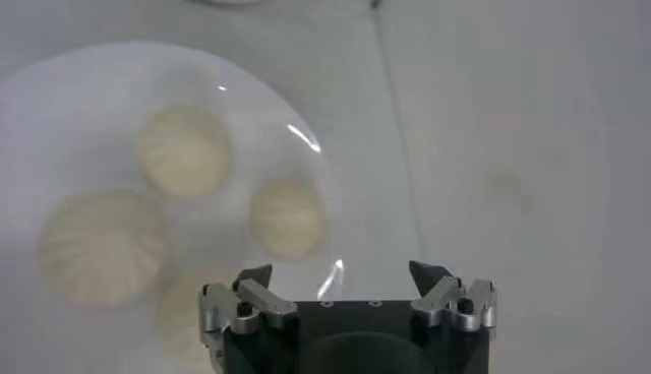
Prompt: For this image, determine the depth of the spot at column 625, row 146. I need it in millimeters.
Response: about 328 millimeters

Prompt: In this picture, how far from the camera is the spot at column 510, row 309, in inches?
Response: about 16.3 inches

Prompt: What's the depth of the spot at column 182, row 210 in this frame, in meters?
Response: about 0.288 meters

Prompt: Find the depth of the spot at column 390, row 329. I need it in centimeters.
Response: about 14.2 centimeters

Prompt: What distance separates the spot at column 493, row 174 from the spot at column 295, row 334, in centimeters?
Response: about 37.0 centimeters

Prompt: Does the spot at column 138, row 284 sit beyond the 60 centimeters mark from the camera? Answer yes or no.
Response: no

